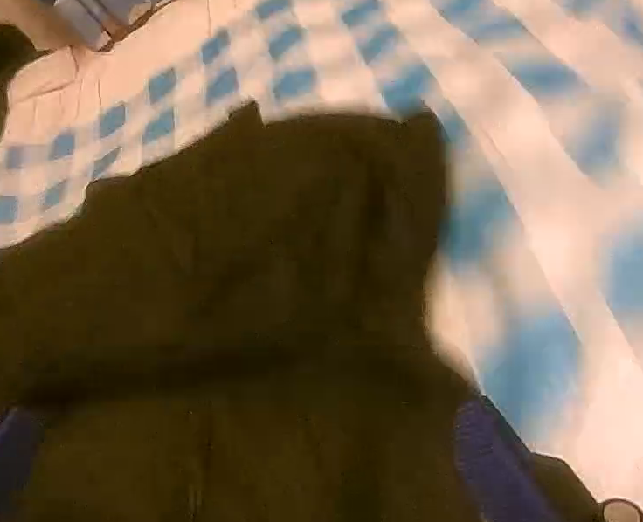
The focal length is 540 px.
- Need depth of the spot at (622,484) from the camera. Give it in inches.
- It's 7.7 in away.
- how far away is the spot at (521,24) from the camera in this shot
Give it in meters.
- Roughly 0.480 m from the viewpoint.
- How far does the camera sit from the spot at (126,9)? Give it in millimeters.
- It's 1088 mm away.
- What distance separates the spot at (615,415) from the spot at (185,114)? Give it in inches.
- About 26.7 in.
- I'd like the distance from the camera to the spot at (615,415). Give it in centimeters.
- Maybe 21.5 cm.
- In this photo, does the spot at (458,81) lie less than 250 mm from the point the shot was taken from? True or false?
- False
